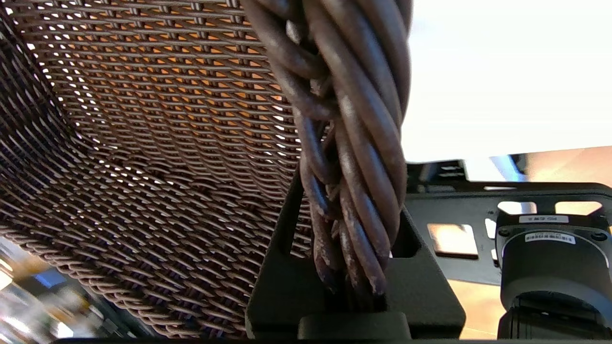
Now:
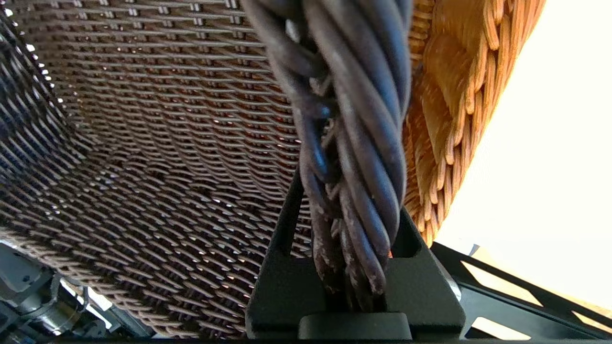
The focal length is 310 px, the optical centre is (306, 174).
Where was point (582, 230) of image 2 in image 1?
[453, 115]
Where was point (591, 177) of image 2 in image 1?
[427, 73]
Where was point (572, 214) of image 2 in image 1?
[438, 105]
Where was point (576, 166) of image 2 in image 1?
[413, 69]
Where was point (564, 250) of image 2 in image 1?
[456, 138]
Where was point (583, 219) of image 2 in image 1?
[447, 106]
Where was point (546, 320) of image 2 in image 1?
[470, 201]
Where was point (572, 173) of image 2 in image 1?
[415, 75]
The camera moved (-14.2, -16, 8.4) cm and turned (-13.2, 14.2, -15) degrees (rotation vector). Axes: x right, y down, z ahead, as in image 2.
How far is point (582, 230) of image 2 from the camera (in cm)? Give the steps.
Match in image 1: (453, 115)
Lens distortion: small
With the camera's turn undone = (453, 115) rotated by (13.2, -14.2, 15) degrees = (392, 76)
Shift in x = 392 - 582 = -190 px
Pixels from centre = 392 - 306 = 86 px
Depth = (focal length * move right - pixels from centre * move ahead) / shift = (310 * (-14.2) - 86 * 8.4) / (-190) = (-4402 - 722.4) / (-190) = -5124.4 / (-190) = 27.0 cm
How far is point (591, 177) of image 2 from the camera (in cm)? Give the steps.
Match in image 1: (427, 73)
Lens distortion: small
With the camera's turn undone = (427, 73) rotated by (13.2, -14.2, 15) degrees = (383, 25)
Shift in x = 383 - 591 = -208 px
Pixels from centre = 383 - 306 = 77 px
Depth = (focal length * move right - pixels from centre * move ahead) / shift = (310 * (-14.2) - 77 * 8.4) / (-208) = (-4402 - 646.8) / (-208) = -5048.8 / (-208) = 24.3 cm
